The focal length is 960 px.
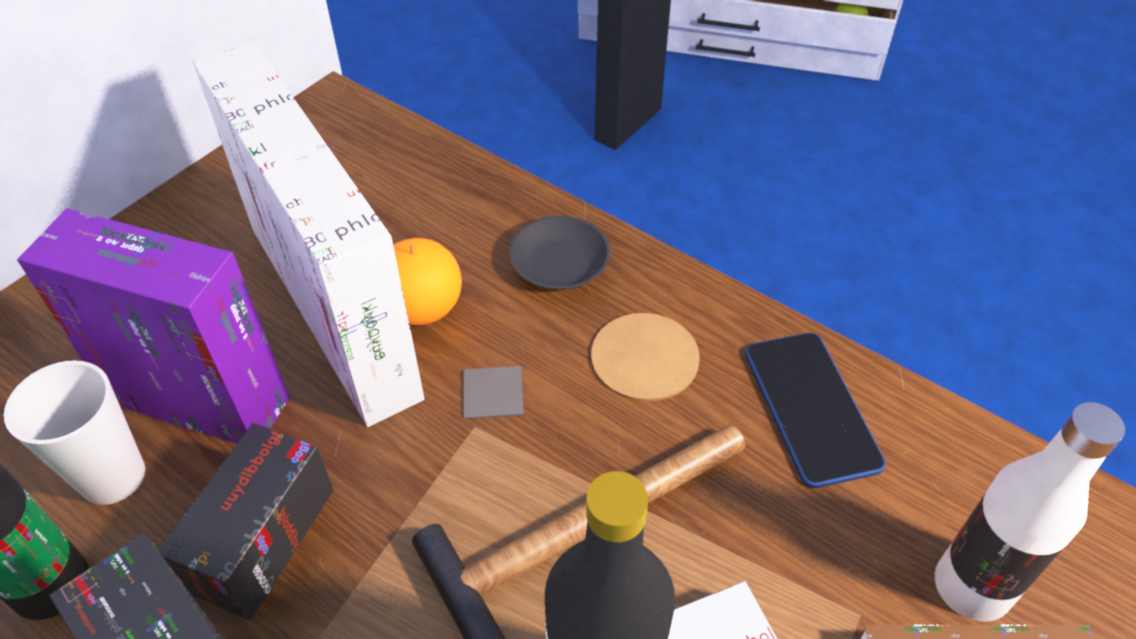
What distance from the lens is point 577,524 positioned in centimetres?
76.1

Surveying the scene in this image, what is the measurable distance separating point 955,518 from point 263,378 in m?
0.592

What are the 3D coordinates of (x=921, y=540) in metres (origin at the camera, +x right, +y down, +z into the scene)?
(0.288, 0.181, 0.779)

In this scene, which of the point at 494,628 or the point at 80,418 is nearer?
the point at 494,628

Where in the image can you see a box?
(160, 322)

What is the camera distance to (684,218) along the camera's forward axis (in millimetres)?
2032

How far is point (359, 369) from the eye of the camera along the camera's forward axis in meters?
0.789

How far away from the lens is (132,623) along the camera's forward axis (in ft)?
1.838

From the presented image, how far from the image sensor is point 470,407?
0.860 metres

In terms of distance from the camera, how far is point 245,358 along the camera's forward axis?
0.778 metres

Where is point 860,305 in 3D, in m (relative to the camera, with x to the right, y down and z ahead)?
(0.575, -0.027, 1.876)

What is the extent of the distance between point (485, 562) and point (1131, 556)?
1.700 ft

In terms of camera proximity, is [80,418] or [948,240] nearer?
[80,418]

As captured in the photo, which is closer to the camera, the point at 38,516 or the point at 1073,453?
the point at 1073,453

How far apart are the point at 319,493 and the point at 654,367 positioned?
317 mm

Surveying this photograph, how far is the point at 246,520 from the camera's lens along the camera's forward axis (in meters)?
0.713

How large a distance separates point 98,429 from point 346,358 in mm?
191

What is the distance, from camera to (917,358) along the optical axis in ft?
5.882
